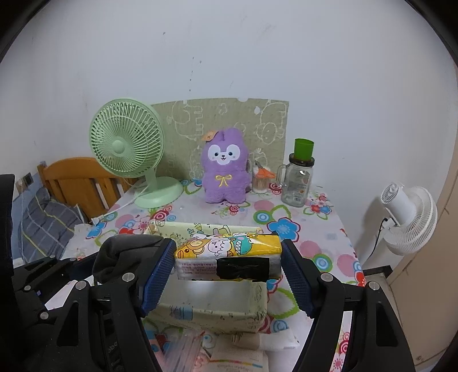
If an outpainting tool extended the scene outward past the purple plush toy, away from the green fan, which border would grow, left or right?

right

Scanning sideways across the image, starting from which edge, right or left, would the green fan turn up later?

right

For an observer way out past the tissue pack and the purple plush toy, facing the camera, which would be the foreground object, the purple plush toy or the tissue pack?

the purple plush toy

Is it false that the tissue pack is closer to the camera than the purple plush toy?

no

